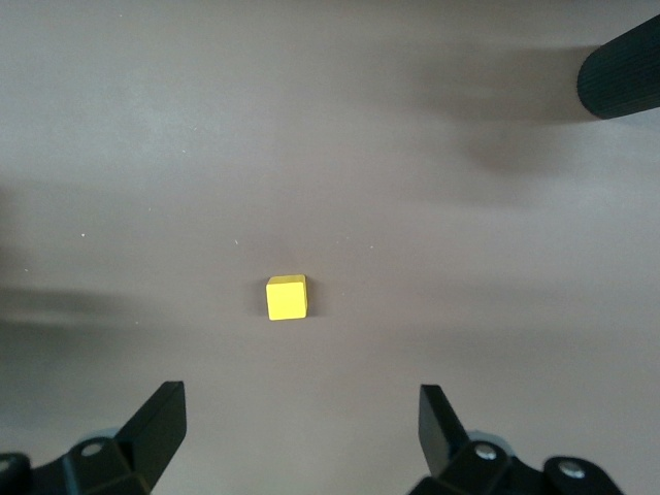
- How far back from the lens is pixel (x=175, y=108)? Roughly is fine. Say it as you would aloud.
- Fifty-four centimetres.
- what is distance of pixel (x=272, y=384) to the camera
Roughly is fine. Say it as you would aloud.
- Sixty centimetres.
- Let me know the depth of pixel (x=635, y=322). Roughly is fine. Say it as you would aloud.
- Fifty-eight centimetres.
